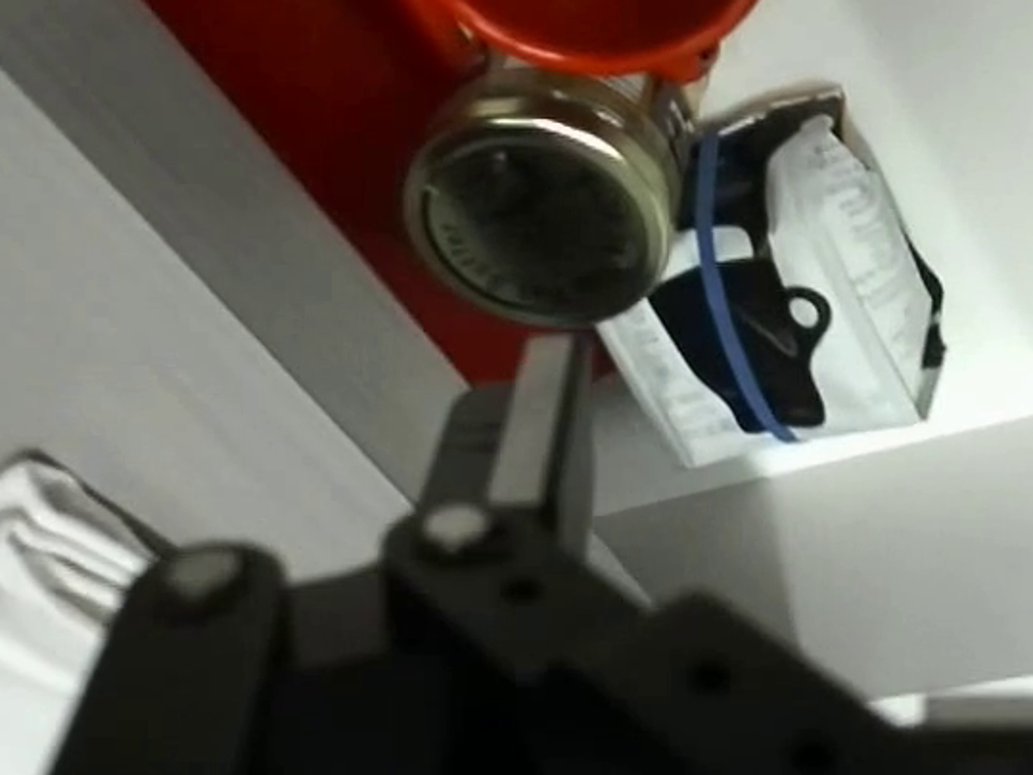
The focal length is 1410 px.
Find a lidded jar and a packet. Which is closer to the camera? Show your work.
Lidded jar: at (539, 208), depth: about 37.0 cm
Packet: at (863, 282), depth: about 41.6 cm
Compare the depths: 37.0 < 41.6
Answer: lidded jar
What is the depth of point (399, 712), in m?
0.115
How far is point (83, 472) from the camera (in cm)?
31.4
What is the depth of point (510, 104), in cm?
35.7
